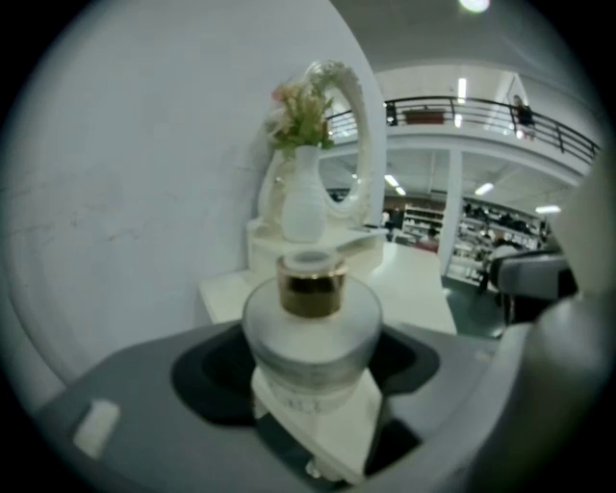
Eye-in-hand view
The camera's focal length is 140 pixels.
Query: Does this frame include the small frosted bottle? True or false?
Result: true
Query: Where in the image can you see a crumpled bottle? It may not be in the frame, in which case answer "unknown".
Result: unknown
